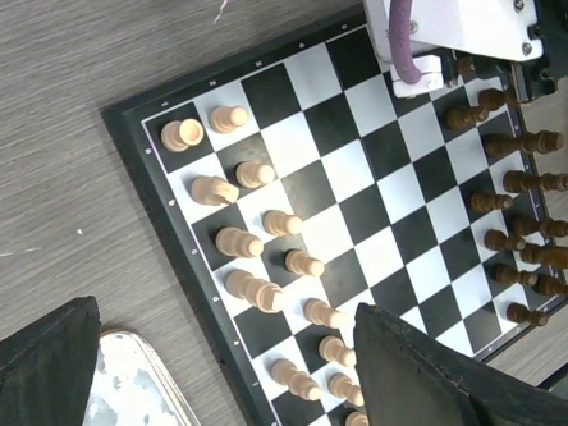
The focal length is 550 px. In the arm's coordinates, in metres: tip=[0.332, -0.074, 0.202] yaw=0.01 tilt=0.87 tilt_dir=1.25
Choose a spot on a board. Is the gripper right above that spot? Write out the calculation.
Board: pixel (383, 172)
Where the gripper would land: (113, 255)
Error right in the picture ≈ 0.177 m
Error up in the picture ≈ 0.051 m
Picture right, in the arm's axes = (cos(yaw), sin(yaw)) = (cos(0.01), sin(0.01)) = (1.000, 0.010)
Picture up, in the arm's axes = (-sin(yaw), cos(yaw)) = (-0.010, 1.000)
Move = error right × picture right + error up × picture up = 0.177 × (1.000, 0.010) + 0.051 × (-0.010, 1.000) = (0.176, 0.053) m
Target = tip + move = (0.332, -0.074) + (0.176, 0.053) = (0.508, -0.021) m
Length of the move = √(0.176² + 0.053²) = 0.184 m
Lined up (within 0.02 m)? 0.184 ≥ 0.02, so no
